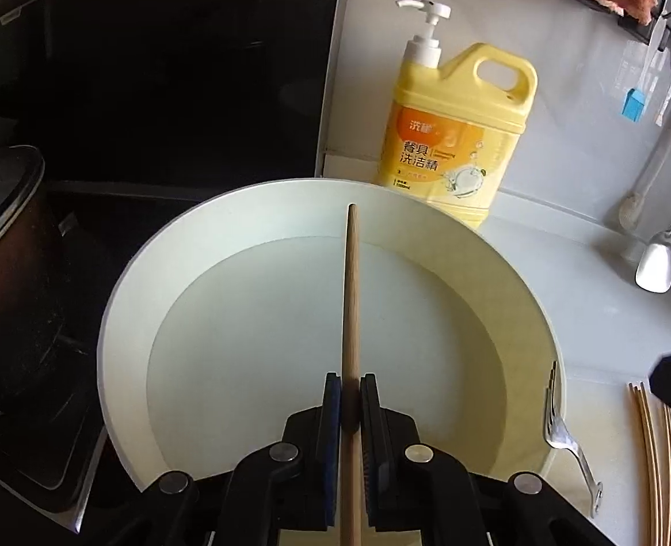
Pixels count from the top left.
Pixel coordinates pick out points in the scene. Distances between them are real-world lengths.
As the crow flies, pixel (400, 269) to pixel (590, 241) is 36.7 cm.
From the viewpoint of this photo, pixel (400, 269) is 30.6 cm away.
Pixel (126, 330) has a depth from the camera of 18.9 cm.
